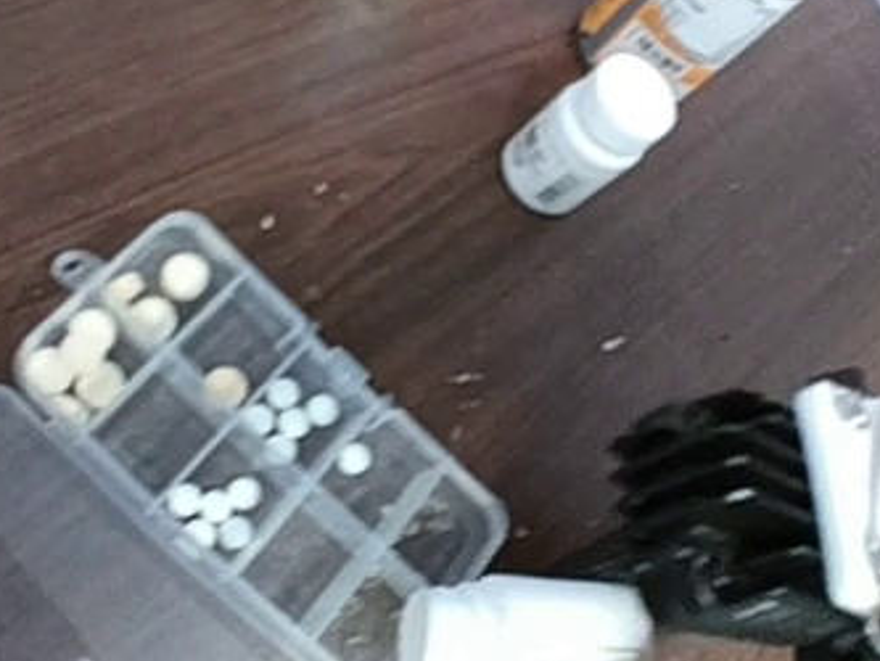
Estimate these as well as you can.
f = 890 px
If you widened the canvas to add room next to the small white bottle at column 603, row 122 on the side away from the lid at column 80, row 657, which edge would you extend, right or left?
right
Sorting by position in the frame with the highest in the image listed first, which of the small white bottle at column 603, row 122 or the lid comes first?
the small white bottle
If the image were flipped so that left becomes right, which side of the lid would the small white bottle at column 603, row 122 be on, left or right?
left
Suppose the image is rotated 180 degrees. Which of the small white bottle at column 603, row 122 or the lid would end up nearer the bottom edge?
the small white bottle
